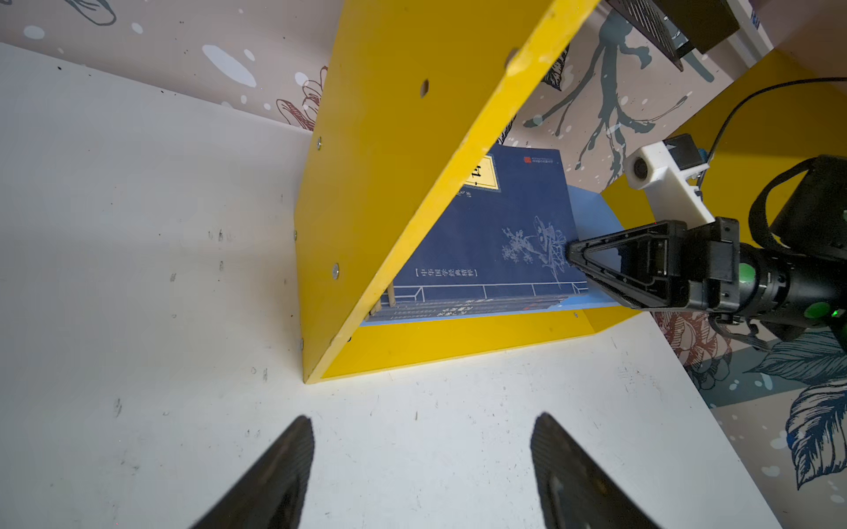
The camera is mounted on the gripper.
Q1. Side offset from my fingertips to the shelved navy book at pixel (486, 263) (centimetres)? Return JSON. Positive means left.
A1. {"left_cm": -4.9}

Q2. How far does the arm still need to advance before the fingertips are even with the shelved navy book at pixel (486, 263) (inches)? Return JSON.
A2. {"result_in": 5.1}

